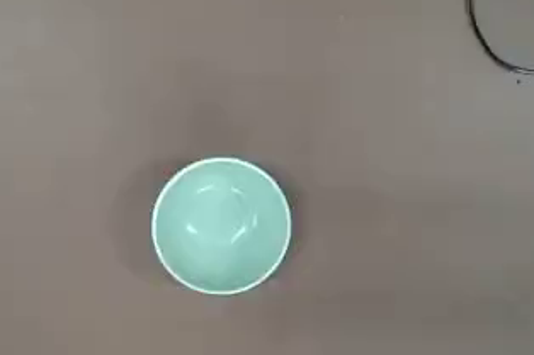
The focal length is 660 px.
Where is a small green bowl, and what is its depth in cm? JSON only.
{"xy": [221, 226], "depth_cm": 61.2}
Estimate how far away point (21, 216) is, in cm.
62.5
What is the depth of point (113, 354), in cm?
65.0
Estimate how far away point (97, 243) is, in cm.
63.0
